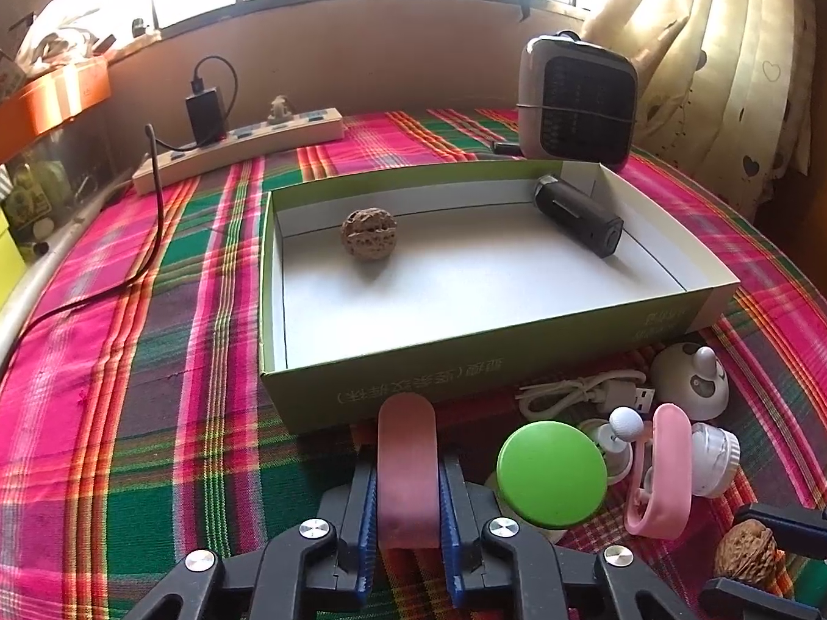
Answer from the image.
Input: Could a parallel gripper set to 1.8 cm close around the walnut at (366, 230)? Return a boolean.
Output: False
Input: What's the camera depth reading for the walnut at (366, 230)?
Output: About 18.4 cm
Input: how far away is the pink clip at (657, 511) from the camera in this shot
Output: About 9.2 cm
